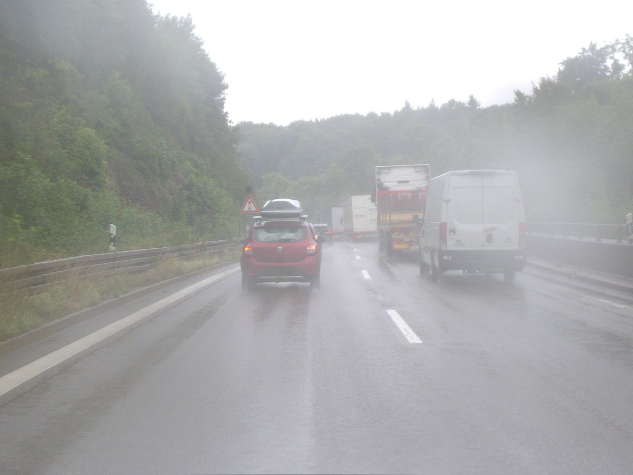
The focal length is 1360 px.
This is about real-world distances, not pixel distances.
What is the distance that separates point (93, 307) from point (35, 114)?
918 inches

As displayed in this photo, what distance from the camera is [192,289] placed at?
2956 centimetres

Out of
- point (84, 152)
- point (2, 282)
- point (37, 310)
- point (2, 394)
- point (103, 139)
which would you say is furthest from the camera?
point (103, 139)

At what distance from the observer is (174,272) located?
1347 inches

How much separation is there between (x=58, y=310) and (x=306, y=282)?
29.9ft

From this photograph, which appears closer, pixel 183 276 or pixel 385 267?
pixel 183 276

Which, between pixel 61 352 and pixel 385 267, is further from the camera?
pixel 385 267

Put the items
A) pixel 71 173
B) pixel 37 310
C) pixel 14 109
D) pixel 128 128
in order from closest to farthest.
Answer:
1. pixel 37 310
2. pixel 14 109
3. pixel 71 173
4. pixel 128 128

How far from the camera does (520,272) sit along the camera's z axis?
29741mm

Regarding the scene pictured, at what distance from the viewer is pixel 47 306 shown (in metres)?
19.6

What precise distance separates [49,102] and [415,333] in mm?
28233

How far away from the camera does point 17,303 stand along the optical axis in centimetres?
1796

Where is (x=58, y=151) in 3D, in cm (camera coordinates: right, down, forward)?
(-871, -290, 4564)

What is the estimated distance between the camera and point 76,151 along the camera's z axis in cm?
4856

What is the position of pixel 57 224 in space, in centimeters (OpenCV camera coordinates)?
(-646, -32, 3380)

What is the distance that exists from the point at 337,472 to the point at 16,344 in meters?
8.01

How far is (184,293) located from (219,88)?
52.1 meters

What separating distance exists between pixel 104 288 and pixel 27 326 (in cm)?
833

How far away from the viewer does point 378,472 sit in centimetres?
814

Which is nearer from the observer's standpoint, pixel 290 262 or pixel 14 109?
pixel 290 262

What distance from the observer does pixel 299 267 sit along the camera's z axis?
2813 centimetres

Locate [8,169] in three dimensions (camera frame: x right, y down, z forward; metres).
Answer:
(-7.60, -1.66, 33.35)

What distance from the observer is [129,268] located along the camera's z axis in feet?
94.5
